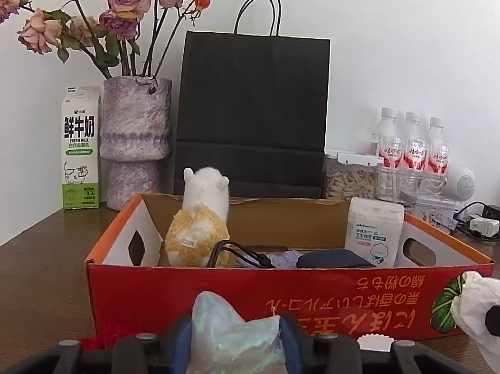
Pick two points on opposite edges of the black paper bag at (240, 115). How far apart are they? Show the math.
Real span ≈ 24.9 cm
Endpoints: (177, 112), (326, 119)
Span in pixels = √((326 − 177)² + (119 − 112)²) = 149 px
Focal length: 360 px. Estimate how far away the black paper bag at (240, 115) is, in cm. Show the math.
Depth = focal length × real span / span in pixels = 360 × 24.9 / 149 = 60.2 cm
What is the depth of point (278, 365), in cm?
12.8
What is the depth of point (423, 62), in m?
0.635
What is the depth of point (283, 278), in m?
0.222
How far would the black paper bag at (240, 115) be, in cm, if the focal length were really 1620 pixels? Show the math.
Depth = focal length × real span / span in pixels = 1620 × 24.9 / 149 = 270.7 cm
